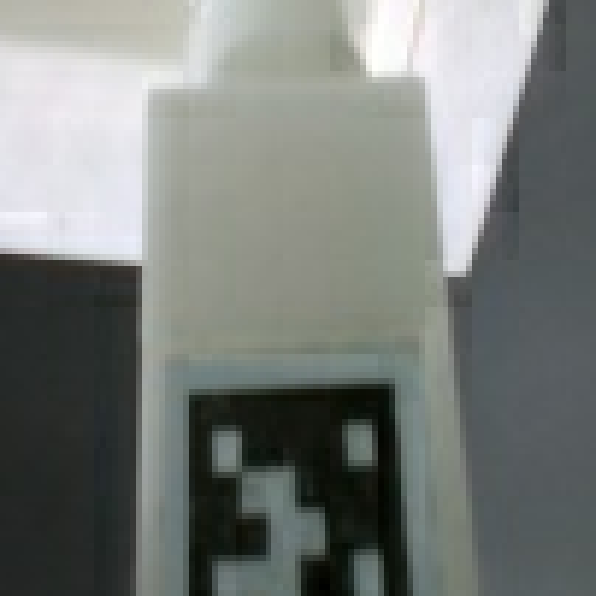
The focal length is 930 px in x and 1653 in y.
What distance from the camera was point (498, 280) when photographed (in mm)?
222

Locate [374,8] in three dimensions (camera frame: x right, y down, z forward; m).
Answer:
(0.012, -0.026, 0.151)

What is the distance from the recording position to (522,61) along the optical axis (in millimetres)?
158

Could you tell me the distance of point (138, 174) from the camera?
0.16 meters

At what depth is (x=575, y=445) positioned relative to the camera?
0.25 m

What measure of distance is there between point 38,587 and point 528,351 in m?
0.13

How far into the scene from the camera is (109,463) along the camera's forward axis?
0.23 m

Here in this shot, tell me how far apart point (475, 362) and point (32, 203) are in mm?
119

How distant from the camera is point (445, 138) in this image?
16.3cm

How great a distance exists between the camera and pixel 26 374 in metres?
0.21

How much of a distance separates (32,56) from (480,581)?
0.17 meters

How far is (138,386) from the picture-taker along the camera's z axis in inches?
8.88

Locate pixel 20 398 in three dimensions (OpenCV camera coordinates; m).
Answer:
(-0.066, 0.013, 0.218)

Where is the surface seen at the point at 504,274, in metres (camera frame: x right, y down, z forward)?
(0.048, -0.003, 0.221)

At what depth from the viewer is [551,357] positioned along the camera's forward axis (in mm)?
236
